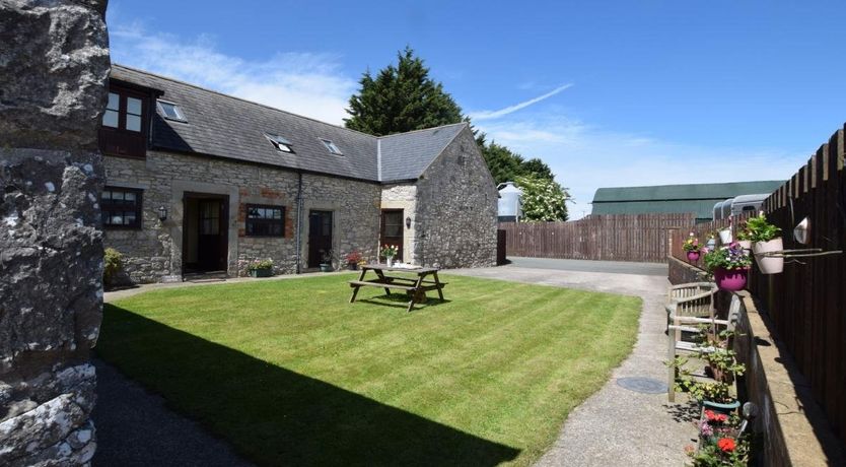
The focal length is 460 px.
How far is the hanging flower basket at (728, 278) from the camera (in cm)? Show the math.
Edge pixels: (714, 279), (747, 279)
Real size ≈ 33.9 cm
Apparent size = 747 - 714 = 33 px
Depth = focal length · real size / apparent size = 460 · 33.9 / 33 = 472.5 cm
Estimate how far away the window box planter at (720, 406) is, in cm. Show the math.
Edge pixels: (701, 406), (740, 406)
Real size ≈ 32.5 cm
Apparent size = 740 - 701 = 39 px
Depth = focal length · real size / apparent size = 460 · 32.5 / 39 = 383.3 cm
